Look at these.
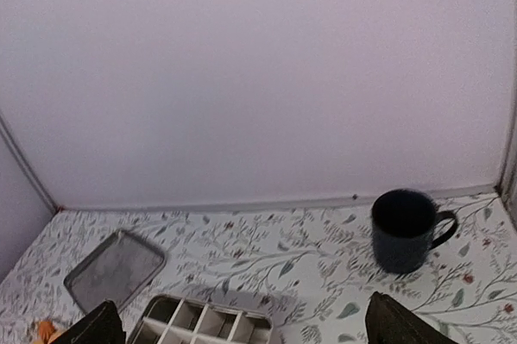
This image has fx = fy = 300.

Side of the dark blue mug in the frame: right.
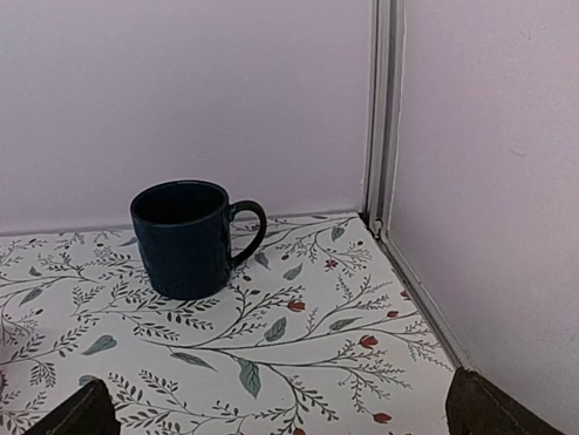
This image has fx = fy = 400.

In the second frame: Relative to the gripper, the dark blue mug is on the left.
